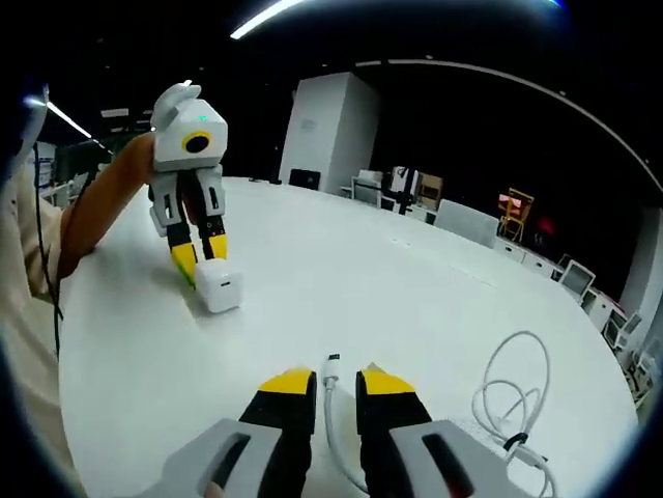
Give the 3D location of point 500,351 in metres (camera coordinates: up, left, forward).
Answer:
(-0.098, -0.186, 0.178)

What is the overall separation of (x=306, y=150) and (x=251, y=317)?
3149mm

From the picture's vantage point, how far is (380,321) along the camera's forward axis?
207 millimetres

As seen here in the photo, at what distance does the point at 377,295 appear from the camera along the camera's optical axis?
254 mm

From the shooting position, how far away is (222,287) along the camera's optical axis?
6.15 inches

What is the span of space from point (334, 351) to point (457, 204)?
1503mm

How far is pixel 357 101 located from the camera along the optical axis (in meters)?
2.54

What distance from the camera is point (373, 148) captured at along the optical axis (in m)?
3.31

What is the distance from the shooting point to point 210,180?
0.640ft

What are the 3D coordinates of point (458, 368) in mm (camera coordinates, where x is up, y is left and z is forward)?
(-92, -108, 153)

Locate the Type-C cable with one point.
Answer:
(332,383)

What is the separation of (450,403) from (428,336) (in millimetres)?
80

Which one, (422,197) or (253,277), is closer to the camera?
(253,277)

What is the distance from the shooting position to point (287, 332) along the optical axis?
167mm

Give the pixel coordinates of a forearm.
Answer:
(98, 209)

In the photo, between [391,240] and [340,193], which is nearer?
[391,240]

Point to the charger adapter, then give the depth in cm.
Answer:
[219, 285], 15.3 cm

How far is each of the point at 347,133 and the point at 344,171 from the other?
0.58 metres

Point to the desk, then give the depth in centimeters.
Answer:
(414, 301), 25.7 centimeters

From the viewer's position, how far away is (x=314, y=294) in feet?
0.76

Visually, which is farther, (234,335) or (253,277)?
(253,277)
